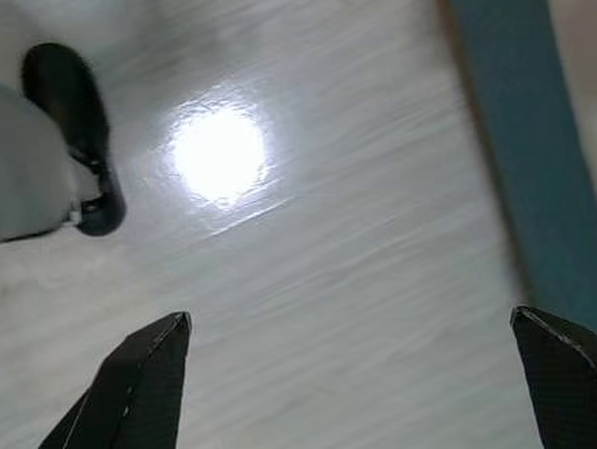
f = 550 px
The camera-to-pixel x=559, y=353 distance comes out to 9.3 cm.
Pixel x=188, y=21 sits 54.0 cm from the camera.
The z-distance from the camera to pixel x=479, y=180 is 64.7 cm.
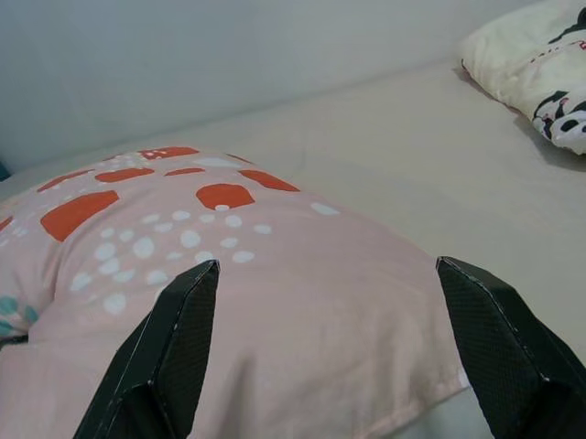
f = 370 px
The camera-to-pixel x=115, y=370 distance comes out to 7.1 cm.
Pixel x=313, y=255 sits 22.6 cm from the camera.
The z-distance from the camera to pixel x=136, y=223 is 27.7 cm.
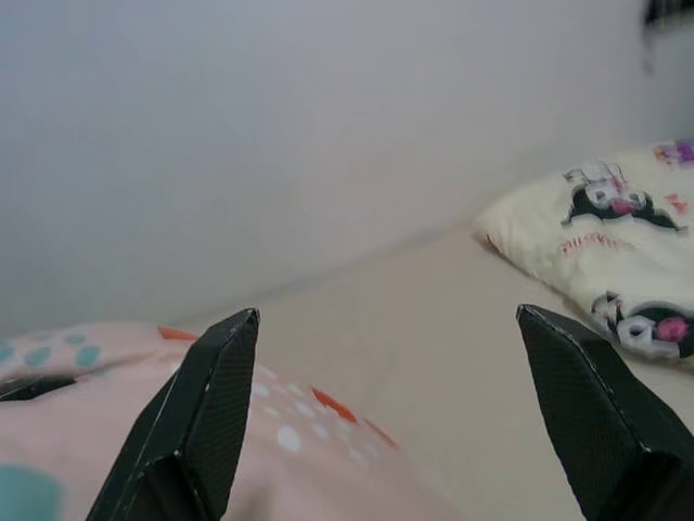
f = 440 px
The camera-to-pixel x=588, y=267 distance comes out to 73.8 cm.
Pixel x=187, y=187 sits 87.8 cm from the camera.
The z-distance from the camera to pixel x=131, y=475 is 6.4 cm.
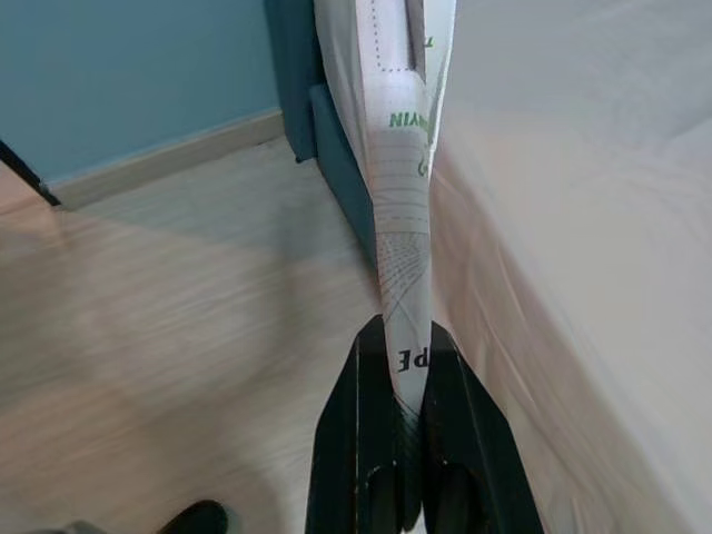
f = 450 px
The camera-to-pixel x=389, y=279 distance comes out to 7.0 cm.
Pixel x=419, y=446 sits 7.3 cm from the camera.
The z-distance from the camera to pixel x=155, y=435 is 77.1 cm.
